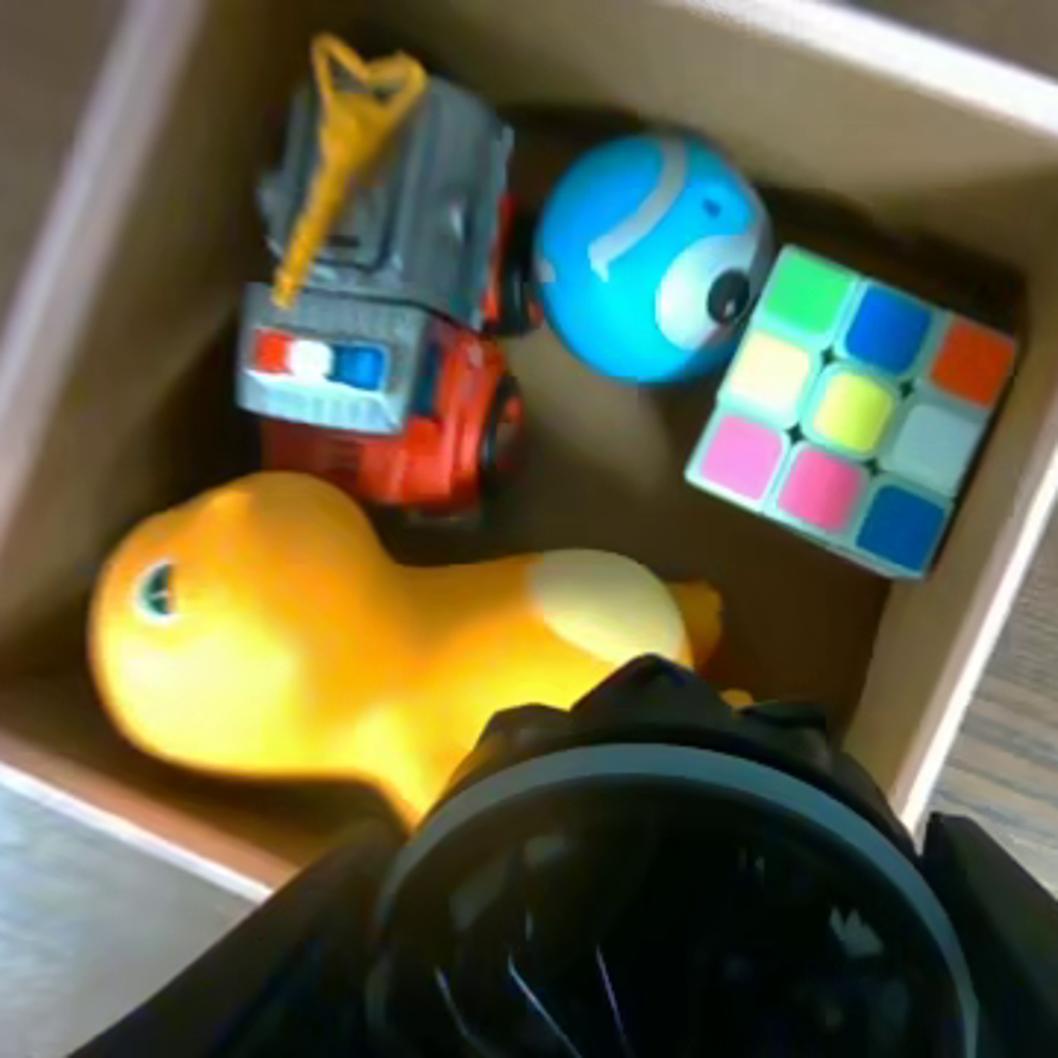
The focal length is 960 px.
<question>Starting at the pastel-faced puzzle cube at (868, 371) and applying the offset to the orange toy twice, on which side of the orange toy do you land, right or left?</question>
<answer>Left.</answer>
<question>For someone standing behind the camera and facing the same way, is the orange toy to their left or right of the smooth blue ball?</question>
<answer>Left.</answer>
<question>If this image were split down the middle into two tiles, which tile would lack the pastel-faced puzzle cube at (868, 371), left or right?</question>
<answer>Left.</answer>
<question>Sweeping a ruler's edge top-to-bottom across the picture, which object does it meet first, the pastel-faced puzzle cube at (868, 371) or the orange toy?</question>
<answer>The pastel-faced puzzle cube.</answer>
